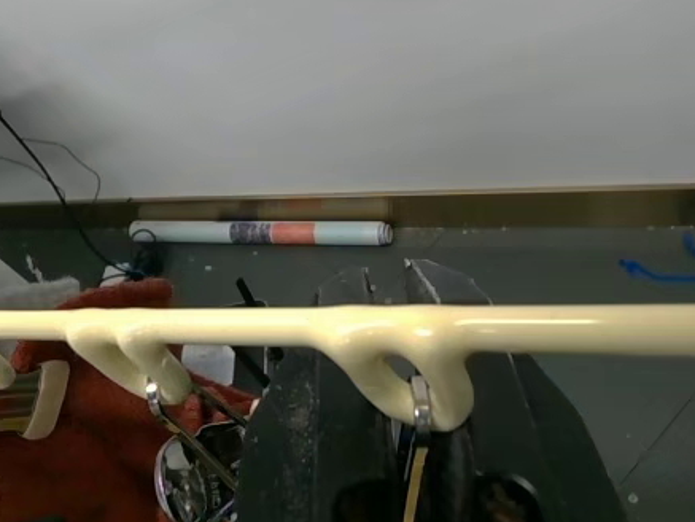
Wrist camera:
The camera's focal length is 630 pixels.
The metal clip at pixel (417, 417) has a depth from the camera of 6.7 cm.
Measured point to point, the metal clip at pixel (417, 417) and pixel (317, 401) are 1.1 cm apart.
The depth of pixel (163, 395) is 8.5 cm.
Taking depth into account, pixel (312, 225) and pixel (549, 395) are 113.9 cm apart.
